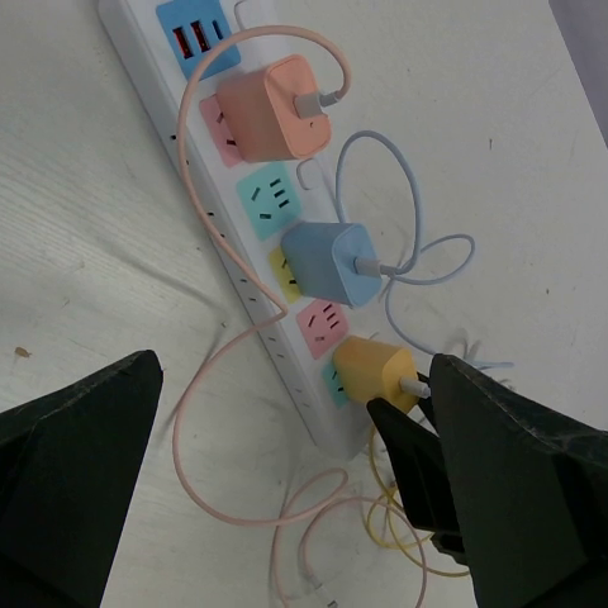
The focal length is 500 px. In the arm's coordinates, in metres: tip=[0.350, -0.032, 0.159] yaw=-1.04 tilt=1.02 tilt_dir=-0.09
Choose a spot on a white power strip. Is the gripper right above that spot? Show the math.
White power strip: pixel (152, 43)
Going straight down, the gripper lands at: (113, 317)
Offset right in the picture: about 0.015 m
Offset up in the picture: about 0.128 m
Picture right, in the arm's axes = (cos(yaw), sin(yaw)) = (cos(-1.04), sin(-1.04)) = (0.506, -0.862)
Picture up, in the arm's axes = (-sin(yaw), cos(yaw)) = (0.862, 0.506)
Move = offset right * picture right + offset up * picture up = 0.015 * (0.506, -0.862) + 0.128 * (0.862, 0.506) = (0.118, 0.052) m
Goal = tip + move = (0.350, -0.032) + (0.118, 0.052) = (0.468, 0.020) m
Length of the move = sqrt(0.118^2 + 0.052^2) = 0.129 m
Lined up (within 0.02 m)? 0.129 >= 0.02, so no
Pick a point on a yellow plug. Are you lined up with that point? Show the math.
Yellow plug: pixel (369, 366)
Going straight down, the gripper lands at: (113, 317)
Offset right in the picture: about 0.132 m
Offset up in the picture: about -0.037 m
Picture right, in the arm's axes = (cos(yaw), sin(yaw)) = (cos(-1.04), sin(-1.04)) = (0.506, -0.862)
Picture up, in the arm's axes = (-sin(yaw), cos(yaw)) = (0.862, 0.506)
Move = offset right * picture right + offset up * picture up = 0.132 * (0.506, -0.862) + (-0.037) * (0.862, 0.506) = (0.035, -0.133) m
Goal = tip + move = (0.350, -0.032) + (0.035, -0.133) = (0.385, -0.165) m
Length of the move = sqrt(0.035^2 + (-0.133)^2) = 0.138 m
Lined up (within 0.02 m)? 0.138 >= 0.02, so no
